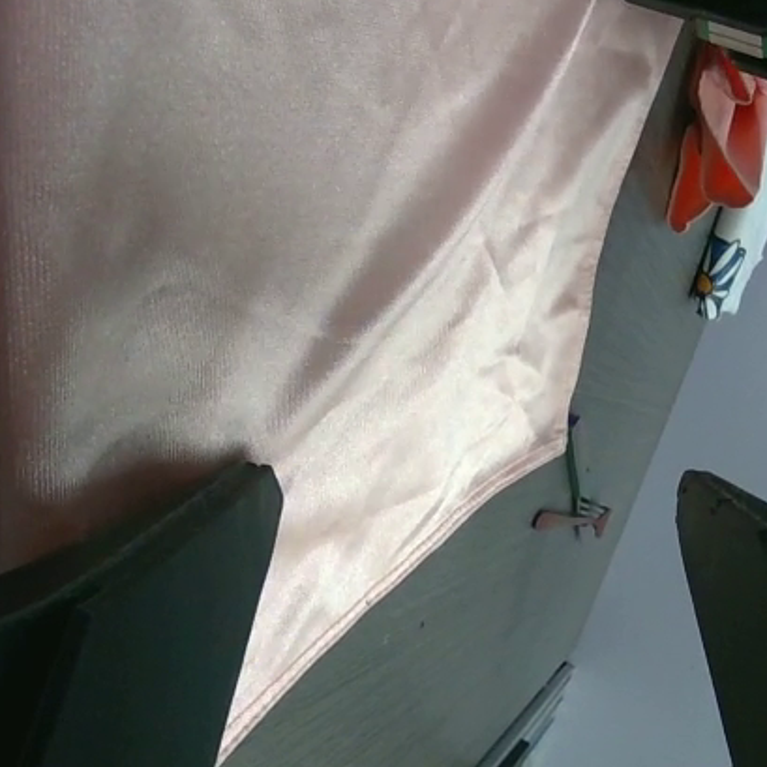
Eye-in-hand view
Robot, how far forward along the gripper's pointing direction is the coral-orange cloth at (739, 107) from your fingertips? Measure in centimeters. Tell me briefly.
About 26.2 centimeters, forward only.
How much left-right adjustment before the fingers are lined up with the coral-orange cloth? Measure in centimeters. Tell me briefly.
That's 13.3 centimeters to the right.
